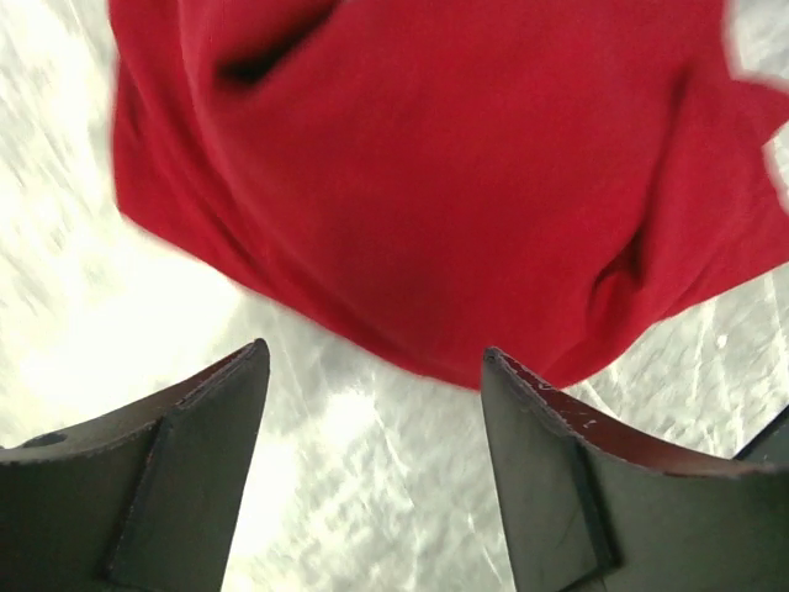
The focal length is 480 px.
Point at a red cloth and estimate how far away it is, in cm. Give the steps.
Pixel: (475, 233)
Edge pixels: (117, 193), (776, 193)
Span in the image = 776 - 117 = 659 px
Physical span ≈ 38.2 cm
Distance = focal length * physical span / span in the image = 480 * 38.2 / 659 = 27.8 cm
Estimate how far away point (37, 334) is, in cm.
24.5
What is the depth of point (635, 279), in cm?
26.9
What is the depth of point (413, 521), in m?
0.290
